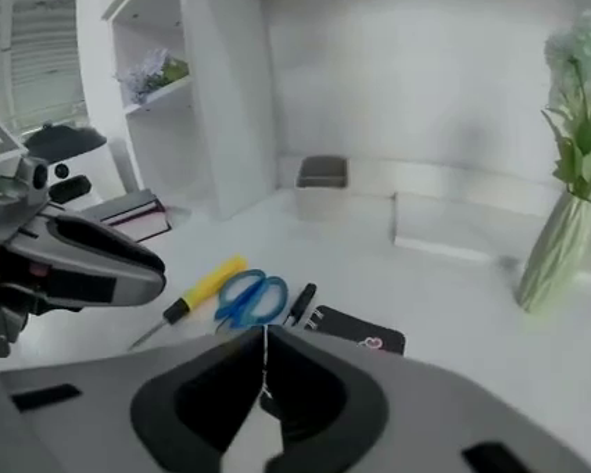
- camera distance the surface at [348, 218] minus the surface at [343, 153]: -91 mm
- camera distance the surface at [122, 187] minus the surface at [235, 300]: 505 mm
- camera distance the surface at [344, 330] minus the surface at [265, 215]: -223 mm
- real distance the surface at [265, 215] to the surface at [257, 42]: 383 mm
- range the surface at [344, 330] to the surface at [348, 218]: 231 mm
